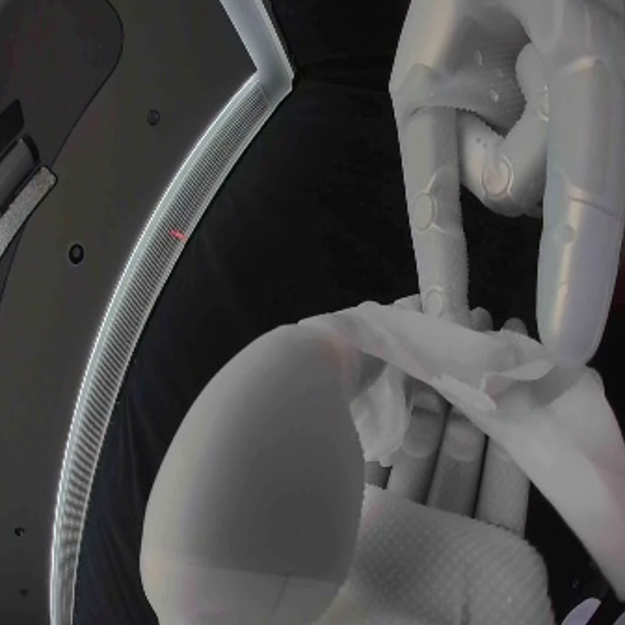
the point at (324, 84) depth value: 1256 millimeters
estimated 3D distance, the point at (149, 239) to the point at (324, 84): 1119 millimeters
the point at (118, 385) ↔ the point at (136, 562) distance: 653 millimeters
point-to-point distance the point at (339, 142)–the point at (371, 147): 150 millimeters
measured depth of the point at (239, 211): 1077 millimeters
